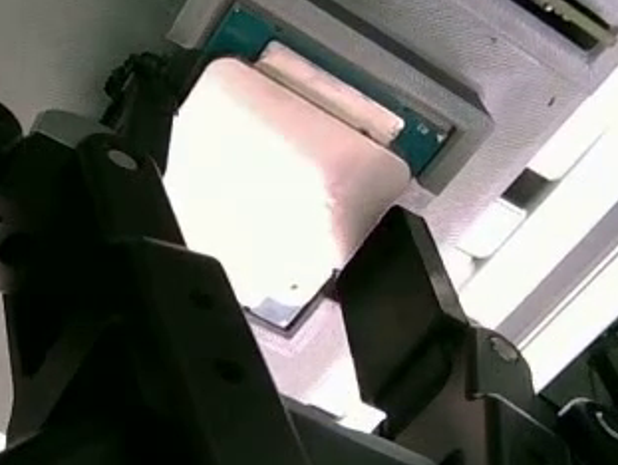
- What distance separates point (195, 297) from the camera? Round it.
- Roughly 9 centimeters.
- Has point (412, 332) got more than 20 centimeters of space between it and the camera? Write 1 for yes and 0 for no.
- 0
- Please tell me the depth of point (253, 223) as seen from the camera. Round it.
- Roughly 15 centimeters.
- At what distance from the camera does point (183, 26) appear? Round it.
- Roughly 13 centimeters.
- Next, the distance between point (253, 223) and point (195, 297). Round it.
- Roughly 6 centimeters.
